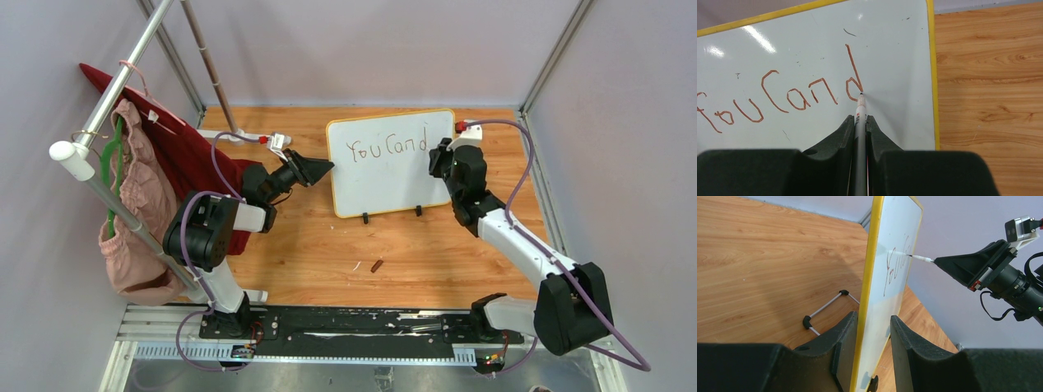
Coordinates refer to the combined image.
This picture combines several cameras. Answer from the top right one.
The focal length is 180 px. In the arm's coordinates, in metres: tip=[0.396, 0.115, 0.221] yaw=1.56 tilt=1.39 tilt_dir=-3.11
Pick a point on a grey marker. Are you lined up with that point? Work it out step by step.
Grey marker: at (861, 118)
Spot straight below the gripper: (887, 160)
Gap right in the picture ≈ 0.003 m
Gap up in the picture ≈ -0.004 m
Picture right, in the arm's axes = (cos(yaw), sin(yaw)) = (cos(1.56), sin(1.56)) = (0.011, 1.000)
Picture up, in the arm's axes = (-sin(yaw), cos(yaw)) = (-1.000, 0.011)
Move = gap right * picture right + gap up * picture up = 0.003 * (0.011, 1.000) + (-0.004) * (-1.000, 0.011) = (0.004, 0.003) m
Goal = tip + move = (0.396, 0.115) + (0.004, 0.003) = (0.400, 0.118) m
Length of the move = sqrt(0.004^2 + 0.003^2) = 0.005 m
Lined up (within 0.02 m)? 0.005 < 0.02, so yes
